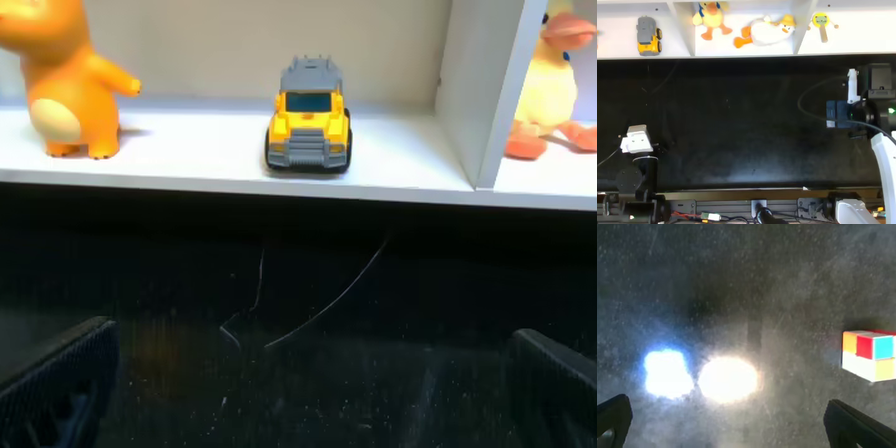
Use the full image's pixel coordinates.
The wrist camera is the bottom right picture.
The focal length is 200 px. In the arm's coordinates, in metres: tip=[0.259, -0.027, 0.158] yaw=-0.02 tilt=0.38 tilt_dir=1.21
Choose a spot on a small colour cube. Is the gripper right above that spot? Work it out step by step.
Small colour cube: pixel (877, 354)
Going straight down, the gripper lands at: (712, 345)
Gap right in the picture ≈ 0.177 m
Gap up in the picture ≈ 0.000 m
Picture right, in the arm's axes = (cos(yaw), sin(yaw)) = (cos(-0.02), sin(-0.02)) = (1.000, -0.020)
Picture up, in the arm's axes = (-sin(yaw), cos(yaw)) = (0.020, 1.000)
Move = gap right * picture right + gap up * picture up = 0.177 * (1.000, -0.020) + 0.000 * (0.020, 1.000) = (0.177, -0.004) m
Target = tip + move = (0.259, -0.027) + (0.177, -0.004) = (0.436, -0.031) m
Distance to move = sqrt(0.177^2 + (-0.004)^2) = 0.177 m
Lined up (within 0.02 m)? 0.177 >= 0.02, so no
